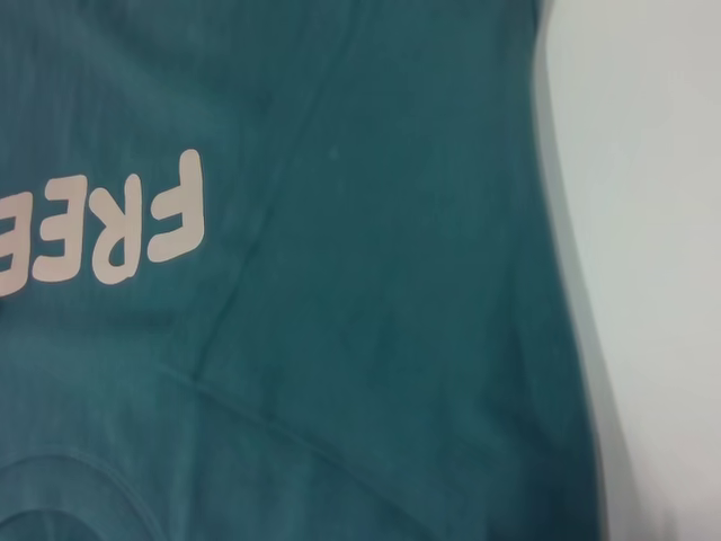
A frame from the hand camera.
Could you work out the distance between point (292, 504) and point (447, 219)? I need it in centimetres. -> 11.9 cm
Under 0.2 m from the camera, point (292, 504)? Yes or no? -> No.
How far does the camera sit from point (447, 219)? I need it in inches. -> 9.7 in.
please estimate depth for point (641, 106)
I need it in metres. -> Its depth is about 0.225 m.
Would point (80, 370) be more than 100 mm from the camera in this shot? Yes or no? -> Yes.
